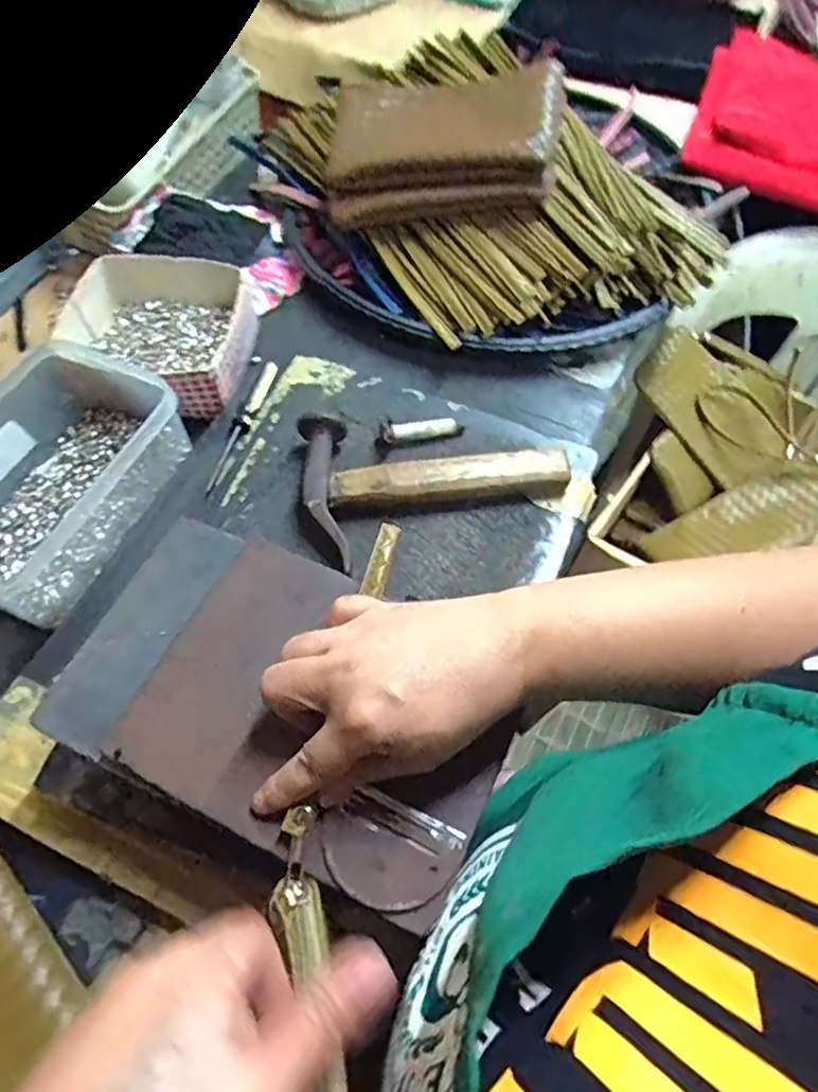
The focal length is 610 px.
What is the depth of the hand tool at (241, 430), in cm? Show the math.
Edges: (274, 363), (205, 496)
Actual size across the line of sight: about 12.1 cm
Apparent size = sqrt((274 - 205)^2 + (496 - 363)^2) = 150 px
Depth = focal length * actual size / apparent size = 610 * 12.1 / 150 = 49.2 cm
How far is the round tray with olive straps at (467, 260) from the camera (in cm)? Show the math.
Edges: (413, 50), (690, 302)
Actual size across the line of sight: about 35.7 cm
Apparent size = sqrt((690 - 413)^2 + (302 - 50)^2) = 374 px
Depth = focal length * actual size / apparent size = 610 * 35.7 / 374 = 58.2 cm
